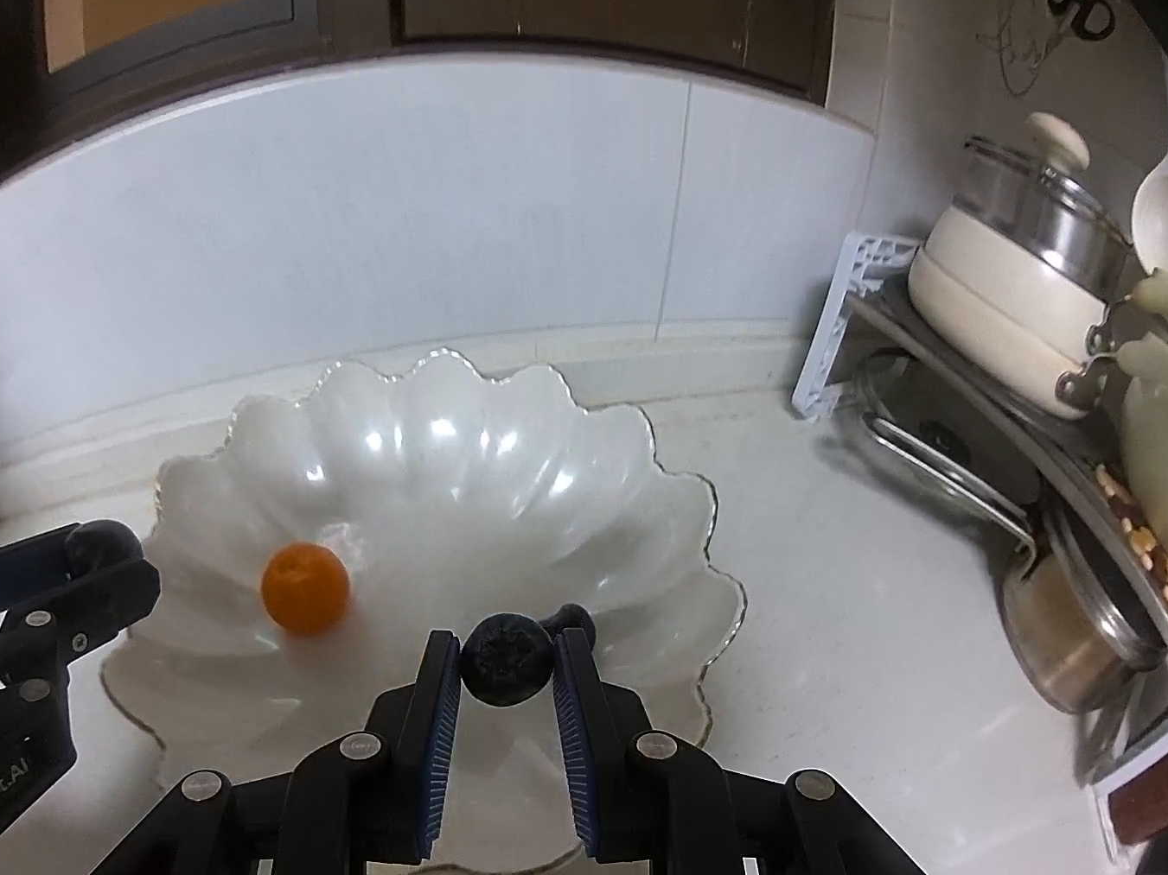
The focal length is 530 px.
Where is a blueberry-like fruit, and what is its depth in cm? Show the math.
Position in the image: (505, 656)
Opposite edges: (506, 613), (506, 706)
Size in the image = 706 - 613 = 93 px
Real size ~ 2.2 cm
Depth = focal length * real size / size in the image = 530 * 2.2 / 93 = 12.5 cm
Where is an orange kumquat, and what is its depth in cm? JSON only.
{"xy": [306, 586], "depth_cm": 23.5}
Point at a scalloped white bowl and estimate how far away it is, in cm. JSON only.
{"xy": [412, 435], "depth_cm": 31.7}
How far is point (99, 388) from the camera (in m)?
0.290
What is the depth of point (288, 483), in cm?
29.7
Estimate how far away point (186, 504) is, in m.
0.248
